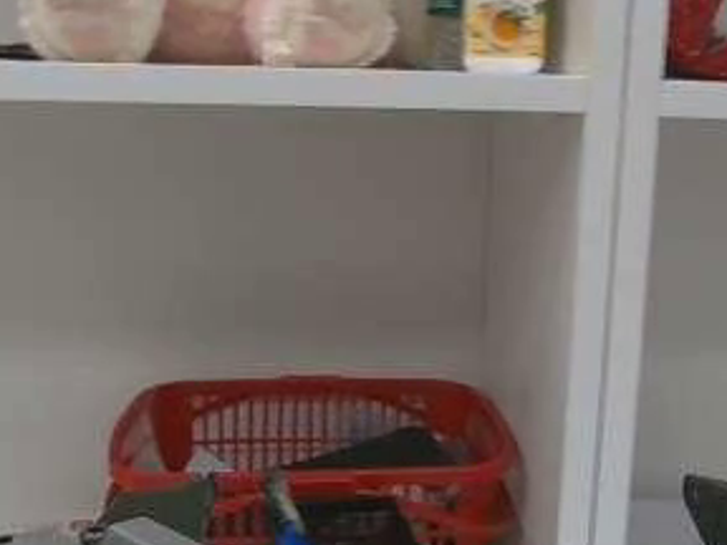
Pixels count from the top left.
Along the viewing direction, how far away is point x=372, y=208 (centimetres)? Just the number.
72.0
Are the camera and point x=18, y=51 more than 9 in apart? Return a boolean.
True
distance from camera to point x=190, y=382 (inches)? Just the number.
28.4
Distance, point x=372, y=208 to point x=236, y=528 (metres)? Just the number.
0.256
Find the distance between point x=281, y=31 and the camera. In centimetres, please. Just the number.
50.4
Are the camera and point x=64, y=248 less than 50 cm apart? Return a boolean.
False
